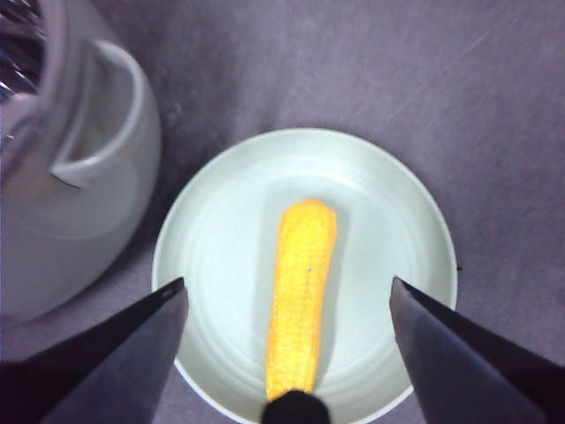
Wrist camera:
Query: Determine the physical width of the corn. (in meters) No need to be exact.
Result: 0.03 meters
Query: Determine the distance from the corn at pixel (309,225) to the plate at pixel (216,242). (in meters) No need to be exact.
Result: 0.08 meters
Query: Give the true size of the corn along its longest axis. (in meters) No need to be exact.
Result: 0.12 meters
